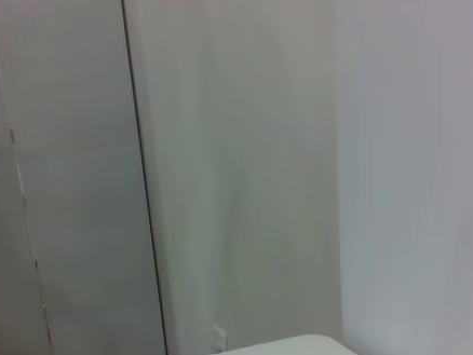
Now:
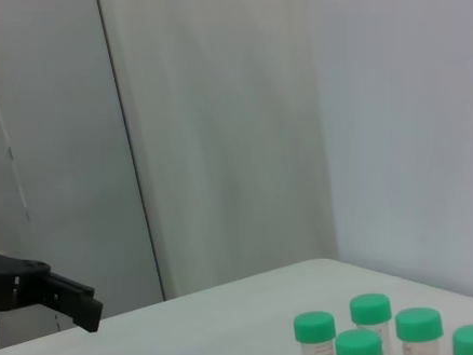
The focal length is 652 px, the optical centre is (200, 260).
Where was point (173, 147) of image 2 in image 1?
[184, 155]
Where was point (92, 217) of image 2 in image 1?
[92, 213]
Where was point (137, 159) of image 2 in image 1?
[147, 158]
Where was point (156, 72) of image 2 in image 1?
[174, 71]
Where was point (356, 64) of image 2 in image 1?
[392, 129]
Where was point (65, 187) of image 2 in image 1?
[67, 178]
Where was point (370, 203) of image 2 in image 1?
[388, 292]
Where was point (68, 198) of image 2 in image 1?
[69, 190]
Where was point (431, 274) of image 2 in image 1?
out of view
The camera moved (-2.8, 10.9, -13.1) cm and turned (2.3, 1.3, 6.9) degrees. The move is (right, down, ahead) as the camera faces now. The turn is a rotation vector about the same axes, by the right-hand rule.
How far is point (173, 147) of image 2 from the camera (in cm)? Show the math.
In image 1: (184, 155)
Lens distortion: small
With the camera's turn undone = (184, 155) rotated by (-2.3, -1.3, -6.9) degrees = (158, 185)
Shift in y = 185 - 147 = 38 px
Pixels from centre = 185 - 260 = -75 px
Depth = (focal length * move down - pixels from centre * move ahead) / shift = (652 * 10.9 - (-75) * (-13.1)) / 38 = (7106.8 - 982.5) / 38 = 6124.3 / 38 = 161.2 cm
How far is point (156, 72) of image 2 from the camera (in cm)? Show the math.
In image 1: (174, 71)
Lens distortion: small
With the camera's turn undone = (174, 71) rotated by (-2.3, -1.3, -6.9) degrees = (139, 104)
Shift in y = 104 - 72 = 32 px
Pixels from centre = 104 - 260 = -156 px
Depth = (focal length * move down - pixels from centre * move ahead) / shift = (652 * 10.9 - (-156) * (-13.1)) / 32 = (7106.8 - 2043.6) / 32 = 5063.2 / 32 = 158.2 cm
